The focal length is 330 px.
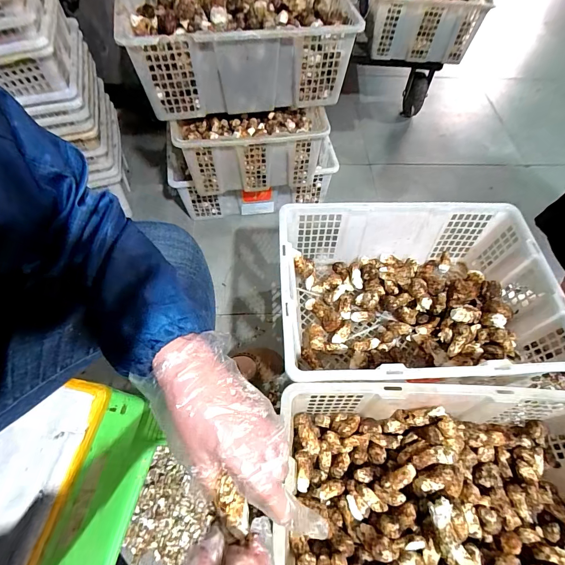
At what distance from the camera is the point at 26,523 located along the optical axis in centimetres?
40.2

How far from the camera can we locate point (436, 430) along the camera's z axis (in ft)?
1.59

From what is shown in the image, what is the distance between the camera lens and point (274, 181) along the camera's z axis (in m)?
0.91

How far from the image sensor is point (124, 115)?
150.4 cm

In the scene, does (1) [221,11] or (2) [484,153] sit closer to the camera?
(1) [221,11]

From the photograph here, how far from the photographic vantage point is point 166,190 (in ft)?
3.79

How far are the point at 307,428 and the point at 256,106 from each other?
2.412ft

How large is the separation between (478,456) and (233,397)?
1.575 feet

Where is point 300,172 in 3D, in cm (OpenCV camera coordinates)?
(4.7, -28.3, 89.1)

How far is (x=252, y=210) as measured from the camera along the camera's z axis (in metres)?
1.08

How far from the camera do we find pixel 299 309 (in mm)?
720

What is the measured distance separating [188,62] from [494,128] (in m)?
1.16

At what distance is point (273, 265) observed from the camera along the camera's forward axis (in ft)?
3.25

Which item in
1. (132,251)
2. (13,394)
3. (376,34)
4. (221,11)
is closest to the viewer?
(132,251)

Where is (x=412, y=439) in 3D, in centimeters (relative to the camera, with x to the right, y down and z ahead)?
(20.8, 25.2, 51.2)

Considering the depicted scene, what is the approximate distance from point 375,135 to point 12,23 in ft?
3.54

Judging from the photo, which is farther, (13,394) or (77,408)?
(77,408)

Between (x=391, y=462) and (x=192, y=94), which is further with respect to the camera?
(x=192, y=94)

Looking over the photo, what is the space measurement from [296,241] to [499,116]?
3.775 feet

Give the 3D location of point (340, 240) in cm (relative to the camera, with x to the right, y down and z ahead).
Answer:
(12.7, -8.9, 73.0)

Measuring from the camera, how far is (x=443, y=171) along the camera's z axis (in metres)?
1.19

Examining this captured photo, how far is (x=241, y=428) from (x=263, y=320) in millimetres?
634

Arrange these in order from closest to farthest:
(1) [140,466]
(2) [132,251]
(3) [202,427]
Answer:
(3) [202,427] → (2) [132,251] → (1) [140,466]
